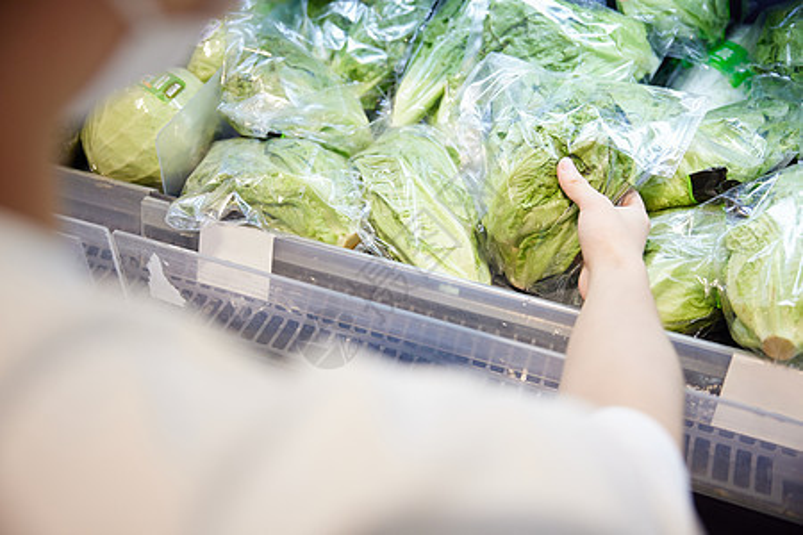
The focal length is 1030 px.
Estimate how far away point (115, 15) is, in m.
0.609
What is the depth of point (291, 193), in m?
1.087
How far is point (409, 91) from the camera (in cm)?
125.0
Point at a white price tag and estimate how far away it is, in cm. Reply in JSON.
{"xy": [236, 254], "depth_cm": 107.3}
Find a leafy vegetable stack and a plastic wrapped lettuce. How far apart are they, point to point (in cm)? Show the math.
Leafy vegetable stack: at (422, 202), depth ≈ 109.7 cm
Plastic wrapped lettuce: at (550, 132), depth ≈ 104.1 cm
Difference in the image plane ≈ 14.5 cm
Depth difference = 109.7 − 104.1 = 5.6 cm
Distance = √(difference in the image plane² + depth difference²) = √(14.5² + 5.6²) = 15.5 cm
